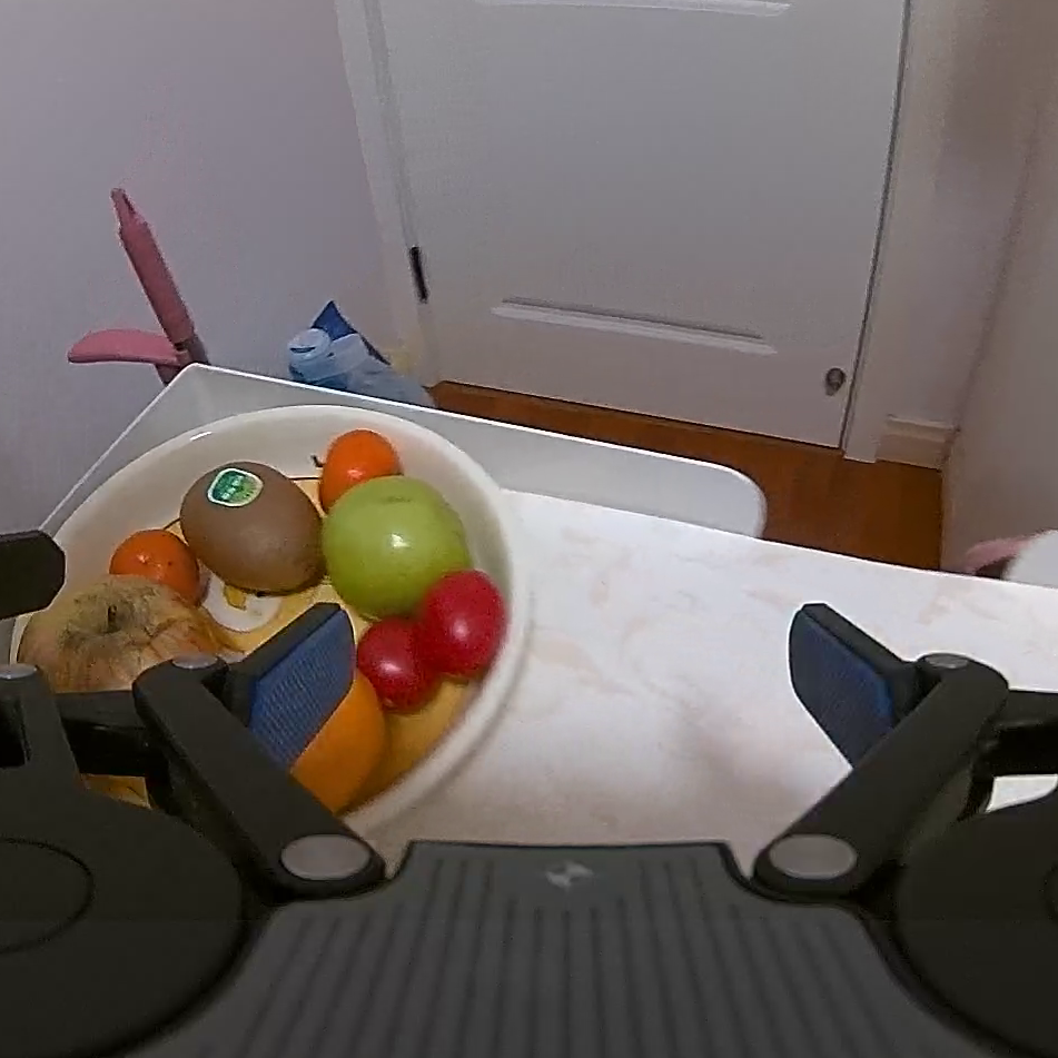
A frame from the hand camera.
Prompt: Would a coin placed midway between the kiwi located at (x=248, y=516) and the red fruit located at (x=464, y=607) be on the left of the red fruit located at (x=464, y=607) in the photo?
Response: Yes.

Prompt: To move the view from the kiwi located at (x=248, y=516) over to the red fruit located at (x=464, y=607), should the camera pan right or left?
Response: Right.

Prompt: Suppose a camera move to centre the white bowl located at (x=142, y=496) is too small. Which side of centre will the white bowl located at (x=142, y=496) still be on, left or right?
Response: Left.

